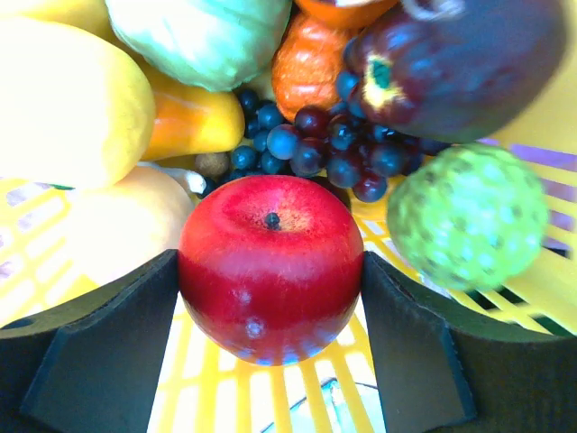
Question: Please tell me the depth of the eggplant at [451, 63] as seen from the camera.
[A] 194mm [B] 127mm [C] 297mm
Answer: B

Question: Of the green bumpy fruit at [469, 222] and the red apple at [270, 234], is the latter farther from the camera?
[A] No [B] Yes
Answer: A

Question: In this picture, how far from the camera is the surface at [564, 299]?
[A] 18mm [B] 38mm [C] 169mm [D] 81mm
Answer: C

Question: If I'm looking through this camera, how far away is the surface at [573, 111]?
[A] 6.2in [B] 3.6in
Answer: A

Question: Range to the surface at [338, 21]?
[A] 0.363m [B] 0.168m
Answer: B

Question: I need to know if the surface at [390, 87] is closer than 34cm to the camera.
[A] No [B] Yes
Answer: B

